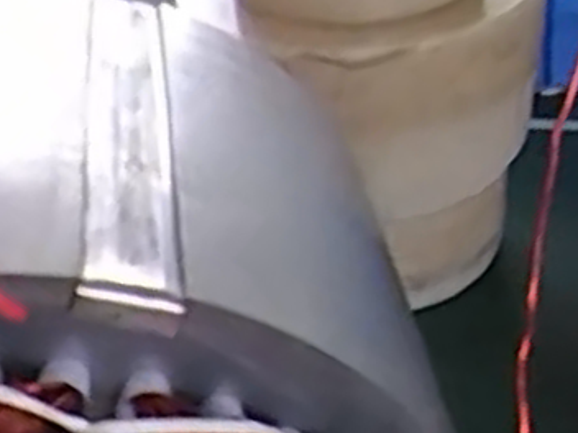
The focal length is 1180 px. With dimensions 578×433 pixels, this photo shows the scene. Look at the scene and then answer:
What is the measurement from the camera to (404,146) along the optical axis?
0.343 meters

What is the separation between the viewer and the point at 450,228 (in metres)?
0.369

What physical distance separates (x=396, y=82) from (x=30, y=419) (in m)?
0.200

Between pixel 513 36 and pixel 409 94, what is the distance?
0.107ft

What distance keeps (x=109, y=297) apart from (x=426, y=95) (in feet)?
0.636

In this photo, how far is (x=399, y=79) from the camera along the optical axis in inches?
12.83

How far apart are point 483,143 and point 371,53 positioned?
0.167 ft

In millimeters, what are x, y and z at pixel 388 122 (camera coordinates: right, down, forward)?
(28, -27, 337)

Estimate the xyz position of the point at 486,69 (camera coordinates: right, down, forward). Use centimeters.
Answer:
(5.6, -4.1, 33.2)

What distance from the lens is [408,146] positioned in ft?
1.124

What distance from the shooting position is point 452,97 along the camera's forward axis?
1.098 ft

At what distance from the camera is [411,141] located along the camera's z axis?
1.123 feet

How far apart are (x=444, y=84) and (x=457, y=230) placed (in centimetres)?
5.9

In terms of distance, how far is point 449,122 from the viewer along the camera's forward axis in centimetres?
34.1

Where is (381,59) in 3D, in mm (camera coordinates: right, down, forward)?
(25, -43, 321)

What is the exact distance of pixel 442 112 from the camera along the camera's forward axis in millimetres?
338

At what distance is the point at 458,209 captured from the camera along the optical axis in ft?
1.195
